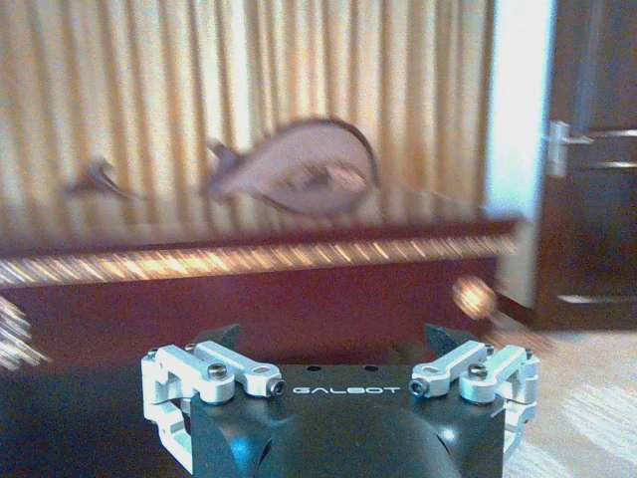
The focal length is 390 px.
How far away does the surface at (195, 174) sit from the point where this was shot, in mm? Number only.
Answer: 2273
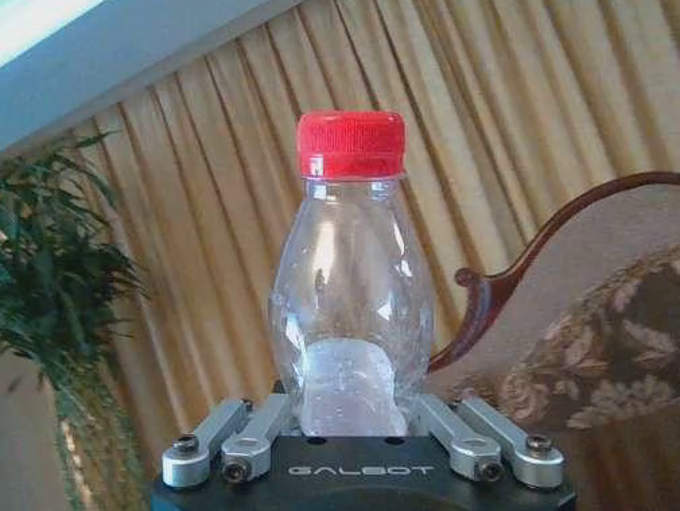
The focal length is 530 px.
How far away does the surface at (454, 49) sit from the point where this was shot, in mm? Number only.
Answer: 2284
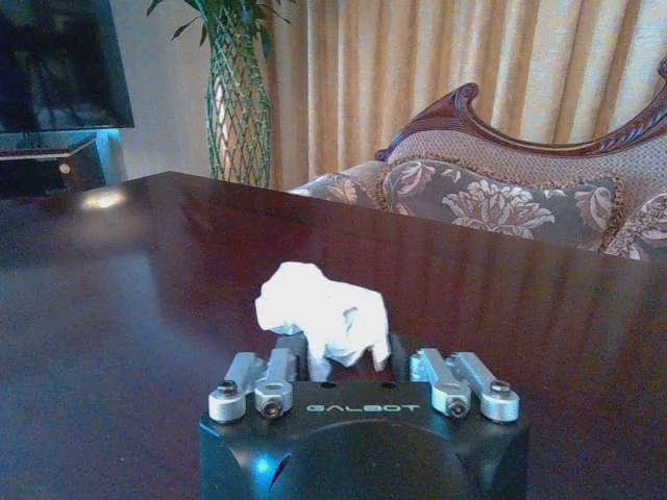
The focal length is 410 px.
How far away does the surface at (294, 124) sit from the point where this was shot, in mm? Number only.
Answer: 2506
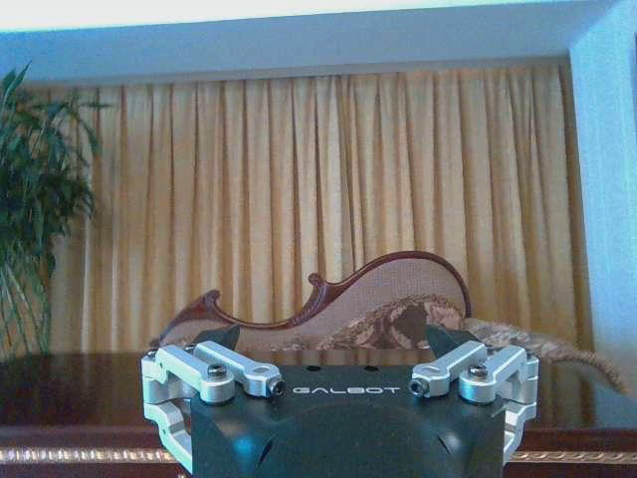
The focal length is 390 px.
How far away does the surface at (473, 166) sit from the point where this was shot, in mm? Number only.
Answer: 2662
